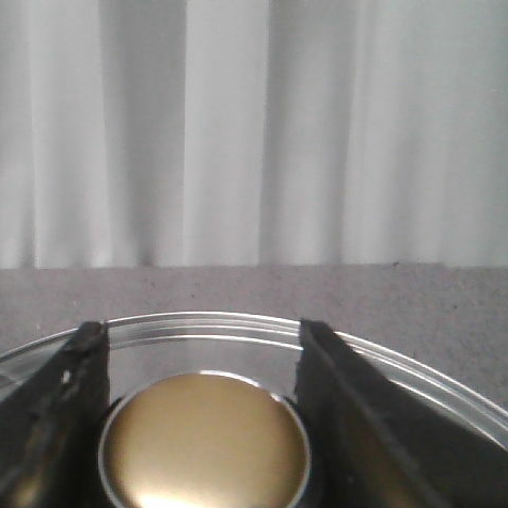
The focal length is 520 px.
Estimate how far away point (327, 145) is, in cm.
56.8
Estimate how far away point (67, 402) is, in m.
0.085
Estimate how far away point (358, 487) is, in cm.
8.5
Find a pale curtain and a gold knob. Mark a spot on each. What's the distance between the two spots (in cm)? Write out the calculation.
Pale curtain: pixel (213, 129), depth ≈ 56.5 cm
Gold knob: pixel (203, 443), depth ≈ 8.8 cm
Gap across the image ≈ 14.8 cm
Depth gap = 56.5 − 8.8 = 47.7 cm
Total distance = √(gap across the image² + depth gap²) = √(14.8² + 47.7²) = 49.9 cm
